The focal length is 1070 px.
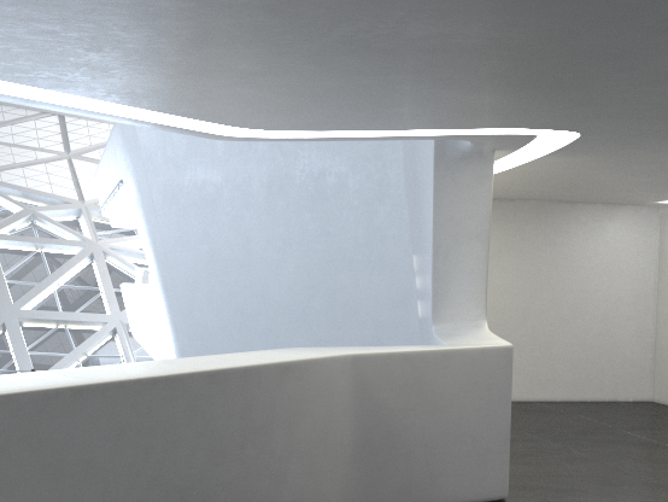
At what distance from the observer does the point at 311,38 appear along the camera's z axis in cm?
625

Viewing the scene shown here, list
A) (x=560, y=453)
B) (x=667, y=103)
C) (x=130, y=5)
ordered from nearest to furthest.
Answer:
(x=130, y=5) → (x=667, y=103) → (x=560, y=453)

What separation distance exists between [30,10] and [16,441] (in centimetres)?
283

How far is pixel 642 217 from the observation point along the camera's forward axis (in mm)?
21478

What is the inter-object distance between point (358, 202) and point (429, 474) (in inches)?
272

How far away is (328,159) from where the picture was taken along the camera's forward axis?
58.6 ft

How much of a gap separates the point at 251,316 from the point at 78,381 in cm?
1218

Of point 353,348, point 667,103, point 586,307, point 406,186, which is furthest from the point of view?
point 586,307

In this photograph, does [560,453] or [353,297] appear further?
[353,297]

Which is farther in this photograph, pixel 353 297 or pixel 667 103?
pixel 353 297

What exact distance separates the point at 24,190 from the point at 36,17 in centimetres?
4689

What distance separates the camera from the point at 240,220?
65.2 ft

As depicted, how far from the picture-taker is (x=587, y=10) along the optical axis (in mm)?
5808

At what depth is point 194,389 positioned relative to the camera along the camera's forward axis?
837 cm

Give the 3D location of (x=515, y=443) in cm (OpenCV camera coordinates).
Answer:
(265, 282, 1574)

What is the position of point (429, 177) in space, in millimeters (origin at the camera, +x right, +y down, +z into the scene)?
(1145, -872, 13054)

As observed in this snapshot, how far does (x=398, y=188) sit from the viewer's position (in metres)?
16.5

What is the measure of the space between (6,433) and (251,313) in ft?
42.2

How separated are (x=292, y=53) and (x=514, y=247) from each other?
1469 centimetres

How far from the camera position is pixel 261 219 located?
19352 mm

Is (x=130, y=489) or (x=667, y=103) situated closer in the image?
(x=130, y=489)

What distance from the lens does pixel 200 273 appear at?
20.9 m

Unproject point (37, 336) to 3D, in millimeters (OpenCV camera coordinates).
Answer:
(-13613, 3898, 48278)
